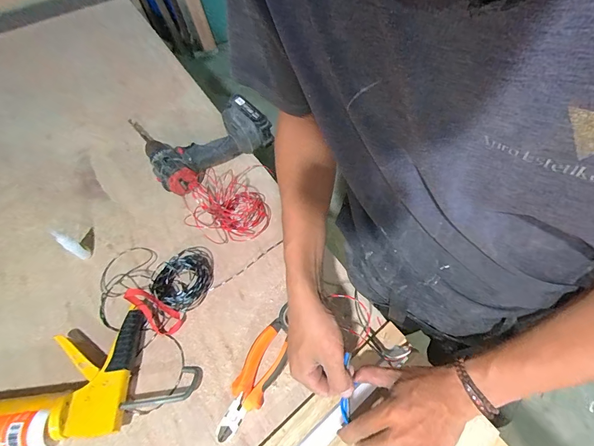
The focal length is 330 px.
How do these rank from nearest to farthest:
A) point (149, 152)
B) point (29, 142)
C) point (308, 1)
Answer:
point (308, 1) → point (149, 152) → point (29, 142)

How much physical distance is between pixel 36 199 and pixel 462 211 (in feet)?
2.620

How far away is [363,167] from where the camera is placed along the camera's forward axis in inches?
12.09

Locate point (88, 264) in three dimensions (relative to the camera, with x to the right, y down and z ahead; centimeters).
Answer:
(-36.5, 7.0, 60.7)

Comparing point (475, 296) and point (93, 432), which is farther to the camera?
point (93, 432)

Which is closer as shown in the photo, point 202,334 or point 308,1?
point 308,1

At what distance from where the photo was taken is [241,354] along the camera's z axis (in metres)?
0.507

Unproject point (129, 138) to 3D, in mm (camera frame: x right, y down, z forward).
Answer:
(-377, -195, 762)

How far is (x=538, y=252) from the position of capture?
11.09 inches

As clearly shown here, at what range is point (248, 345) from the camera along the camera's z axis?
1.683 feet

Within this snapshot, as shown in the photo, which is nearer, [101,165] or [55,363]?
[55,363]

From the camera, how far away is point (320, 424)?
1.439 feet

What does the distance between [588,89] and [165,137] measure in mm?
724

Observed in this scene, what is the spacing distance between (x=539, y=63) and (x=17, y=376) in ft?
2.346

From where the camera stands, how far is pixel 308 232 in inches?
15.21

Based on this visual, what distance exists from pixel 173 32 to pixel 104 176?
1.821m

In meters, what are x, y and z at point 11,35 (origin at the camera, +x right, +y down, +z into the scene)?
(-0.899, -0.598, 1.069)

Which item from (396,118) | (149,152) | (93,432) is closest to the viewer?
(396,118)

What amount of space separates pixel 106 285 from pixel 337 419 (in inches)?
16.59

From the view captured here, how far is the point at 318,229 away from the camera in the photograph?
39.7cm

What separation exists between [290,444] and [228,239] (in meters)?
0.321

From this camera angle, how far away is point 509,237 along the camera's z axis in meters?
0.277

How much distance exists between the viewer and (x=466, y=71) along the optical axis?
0.179m
